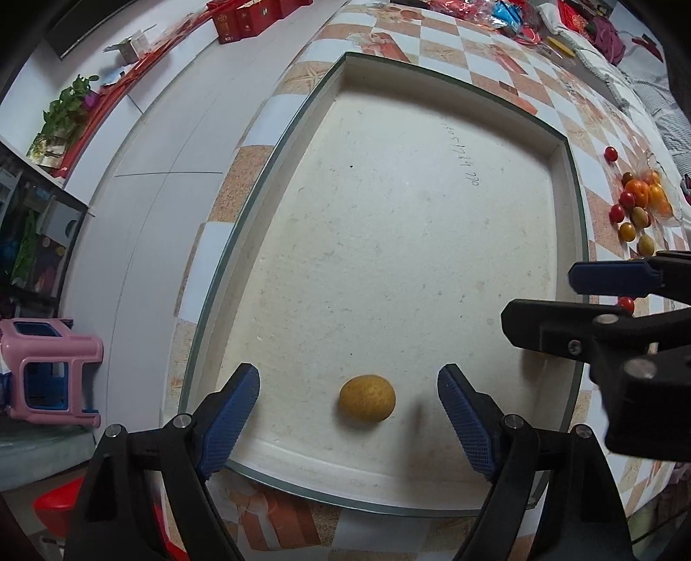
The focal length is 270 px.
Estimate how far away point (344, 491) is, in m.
0.104
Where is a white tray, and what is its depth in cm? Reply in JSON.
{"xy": [277, 181], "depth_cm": 14.2}
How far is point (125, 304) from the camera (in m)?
0.709
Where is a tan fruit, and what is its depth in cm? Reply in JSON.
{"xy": [367, 402], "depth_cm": 11.2}
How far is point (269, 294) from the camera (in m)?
0.144
